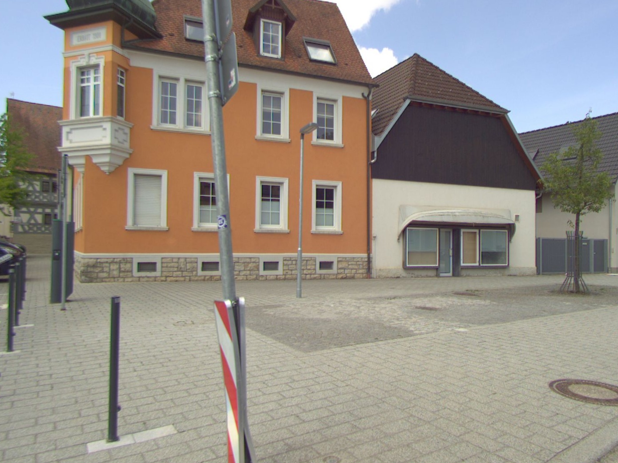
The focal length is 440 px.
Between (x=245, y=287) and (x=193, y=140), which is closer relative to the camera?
(x=245, y=287)

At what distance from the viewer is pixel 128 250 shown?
1500cm

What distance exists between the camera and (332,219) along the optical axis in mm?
17597

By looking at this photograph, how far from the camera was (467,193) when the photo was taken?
764 inches

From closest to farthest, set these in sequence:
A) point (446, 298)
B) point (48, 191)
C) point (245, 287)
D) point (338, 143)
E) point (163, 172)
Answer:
point (446, 298), point (245, 287), point (163, 172), point (338, 143), point (48, 191)

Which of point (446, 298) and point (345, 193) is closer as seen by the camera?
point (446, 298)

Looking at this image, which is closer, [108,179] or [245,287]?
[245,287]

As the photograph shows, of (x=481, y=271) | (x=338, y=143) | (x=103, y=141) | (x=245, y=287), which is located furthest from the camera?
(x=481, y=271)

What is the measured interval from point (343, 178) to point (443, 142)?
5.06 metres

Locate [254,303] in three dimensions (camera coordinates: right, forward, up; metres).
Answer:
(-1.21, 9.91, -1.55)

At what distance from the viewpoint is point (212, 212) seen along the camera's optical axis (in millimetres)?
16162

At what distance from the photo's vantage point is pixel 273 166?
54.5ft

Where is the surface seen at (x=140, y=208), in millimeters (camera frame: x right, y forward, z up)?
(-5706, 15315, 746)

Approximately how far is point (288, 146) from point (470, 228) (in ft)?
28.6

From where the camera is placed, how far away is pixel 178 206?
15.5 meters

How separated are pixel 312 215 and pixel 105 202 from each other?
282 inches

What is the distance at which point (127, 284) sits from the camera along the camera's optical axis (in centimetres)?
1416

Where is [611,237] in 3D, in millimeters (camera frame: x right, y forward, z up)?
(16115, 22808, -326)

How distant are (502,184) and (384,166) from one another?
241 inches

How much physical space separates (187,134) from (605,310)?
13.3 m

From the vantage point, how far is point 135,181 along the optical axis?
50.1 ft

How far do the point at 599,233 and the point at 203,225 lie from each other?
20866 millimetres

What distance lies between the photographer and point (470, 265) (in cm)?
1908
